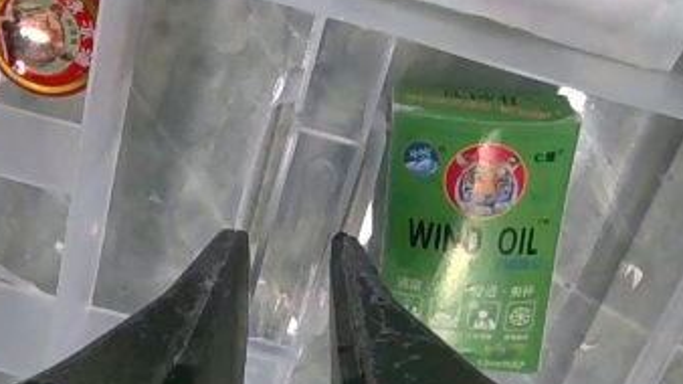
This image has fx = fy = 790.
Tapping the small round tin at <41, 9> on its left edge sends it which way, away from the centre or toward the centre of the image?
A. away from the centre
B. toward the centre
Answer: B
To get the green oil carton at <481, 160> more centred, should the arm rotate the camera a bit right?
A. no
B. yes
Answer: B
